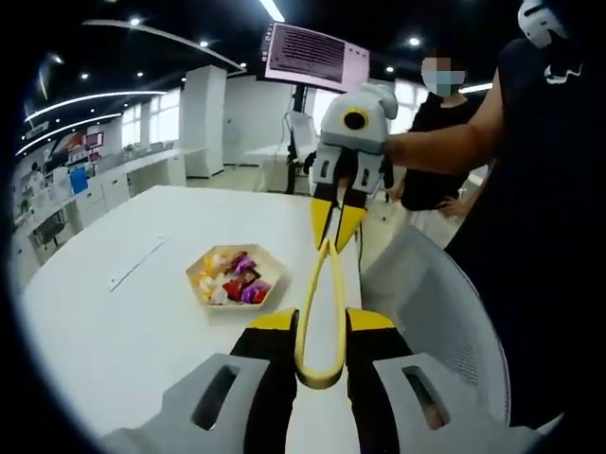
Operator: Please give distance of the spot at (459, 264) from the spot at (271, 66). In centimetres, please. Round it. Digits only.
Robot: 95
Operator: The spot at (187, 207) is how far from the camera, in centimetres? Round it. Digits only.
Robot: 71
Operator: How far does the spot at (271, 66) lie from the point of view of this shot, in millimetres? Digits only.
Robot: 651
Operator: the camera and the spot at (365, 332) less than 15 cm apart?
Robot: Yes
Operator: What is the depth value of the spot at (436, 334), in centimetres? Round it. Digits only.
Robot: 22
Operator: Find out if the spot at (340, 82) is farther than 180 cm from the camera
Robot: No
